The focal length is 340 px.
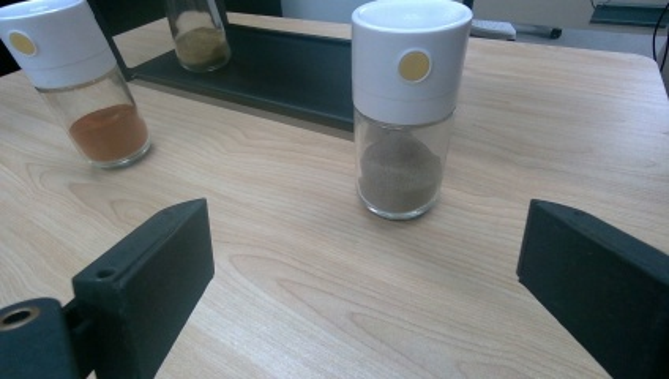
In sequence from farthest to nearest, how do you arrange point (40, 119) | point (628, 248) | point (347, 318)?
1. point (40, 119)
2. point (347, 318)
3. point (628, 248)

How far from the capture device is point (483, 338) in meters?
0.176

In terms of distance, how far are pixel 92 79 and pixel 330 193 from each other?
0.196 meters

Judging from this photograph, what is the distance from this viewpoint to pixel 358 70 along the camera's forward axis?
175mm

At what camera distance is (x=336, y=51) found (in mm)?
465

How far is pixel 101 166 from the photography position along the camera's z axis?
0.978 feet

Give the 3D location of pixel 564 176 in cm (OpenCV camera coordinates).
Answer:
(18.0, -1.2, 26.5)

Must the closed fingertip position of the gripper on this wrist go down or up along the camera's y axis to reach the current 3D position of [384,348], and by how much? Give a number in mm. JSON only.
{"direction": "down", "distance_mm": 72}

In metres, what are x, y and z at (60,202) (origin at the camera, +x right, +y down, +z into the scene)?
(-0.220, 0.010, 0.275)

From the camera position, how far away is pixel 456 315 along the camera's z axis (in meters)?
0.186

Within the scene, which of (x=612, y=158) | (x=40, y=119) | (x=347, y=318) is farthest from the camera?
(x=40, y=119)

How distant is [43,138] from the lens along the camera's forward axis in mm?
353

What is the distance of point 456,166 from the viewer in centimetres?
28.1

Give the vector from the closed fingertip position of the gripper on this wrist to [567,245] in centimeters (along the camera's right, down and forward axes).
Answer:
(4.7, 0.5, -3.1)

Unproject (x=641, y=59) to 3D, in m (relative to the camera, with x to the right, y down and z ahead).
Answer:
(0.373, -0.159, 0.412)

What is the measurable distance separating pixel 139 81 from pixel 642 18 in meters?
1.597

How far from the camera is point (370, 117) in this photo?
0.614ft

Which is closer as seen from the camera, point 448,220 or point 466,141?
point 448,220

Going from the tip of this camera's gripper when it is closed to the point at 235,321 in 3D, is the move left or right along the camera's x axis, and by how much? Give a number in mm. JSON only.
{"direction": "left", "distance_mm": 63}

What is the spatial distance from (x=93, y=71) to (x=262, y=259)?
18.8cm

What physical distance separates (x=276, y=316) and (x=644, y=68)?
490 mm

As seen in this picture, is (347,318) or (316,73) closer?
(347,318)

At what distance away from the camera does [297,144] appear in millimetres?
317

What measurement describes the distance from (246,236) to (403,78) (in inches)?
5.75

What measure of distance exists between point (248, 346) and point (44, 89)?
0.772 ft

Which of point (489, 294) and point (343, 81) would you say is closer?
point (489, 294)

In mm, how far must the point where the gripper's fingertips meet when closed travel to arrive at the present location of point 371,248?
116
